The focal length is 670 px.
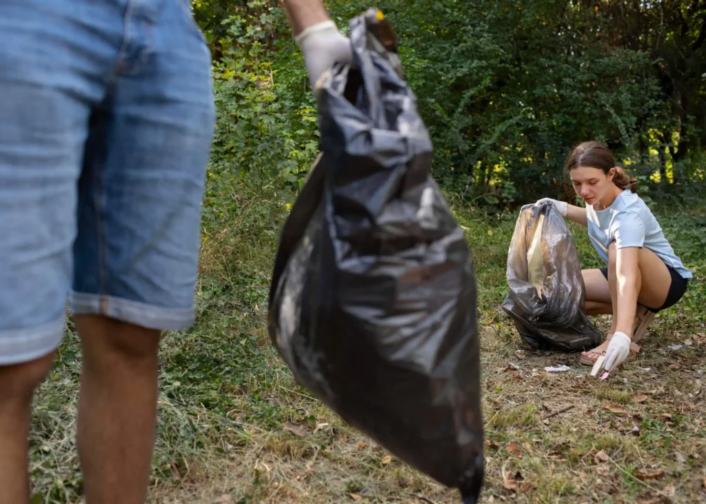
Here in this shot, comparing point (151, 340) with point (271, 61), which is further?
point (271, 61)

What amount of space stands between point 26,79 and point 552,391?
2.42 m

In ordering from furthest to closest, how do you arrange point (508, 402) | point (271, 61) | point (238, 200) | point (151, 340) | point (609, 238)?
point (271, 61) → point (238, 200) → point (609, 238) → point (508, 402) → point (151, 340)

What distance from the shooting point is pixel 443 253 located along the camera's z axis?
1.14 metres

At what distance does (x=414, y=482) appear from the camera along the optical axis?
2006 mm

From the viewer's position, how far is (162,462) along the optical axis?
2.00m

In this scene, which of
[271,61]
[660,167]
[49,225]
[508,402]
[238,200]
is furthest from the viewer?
[660,167]

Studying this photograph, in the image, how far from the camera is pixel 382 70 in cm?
121

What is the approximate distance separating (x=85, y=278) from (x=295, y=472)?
1164 millimetres

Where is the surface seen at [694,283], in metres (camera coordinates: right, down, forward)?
(2.28, 0.21, 4.44)

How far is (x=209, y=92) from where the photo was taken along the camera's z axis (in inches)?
46.0

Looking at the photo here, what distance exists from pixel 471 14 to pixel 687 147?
12.3ft

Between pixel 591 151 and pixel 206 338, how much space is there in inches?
79.4

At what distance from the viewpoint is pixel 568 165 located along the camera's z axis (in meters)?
3.36

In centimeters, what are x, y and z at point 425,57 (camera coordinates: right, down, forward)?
(79, -211, 724)

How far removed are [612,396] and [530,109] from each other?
5835mm

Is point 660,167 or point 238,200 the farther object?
point 660,167

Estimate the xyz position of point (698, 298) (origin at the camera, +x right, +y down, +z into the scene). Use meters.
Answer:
(2.08, 0.28, 4.02)

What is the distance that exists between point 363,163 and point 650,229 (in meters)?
2.58

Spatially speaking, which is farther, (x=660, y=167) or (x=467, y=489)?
(x=660, y=167)

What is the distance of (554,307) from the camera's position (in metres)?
3.20

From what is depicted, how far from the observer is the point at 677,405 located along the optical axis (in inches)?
103

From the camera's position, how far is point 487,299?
13.3 feet
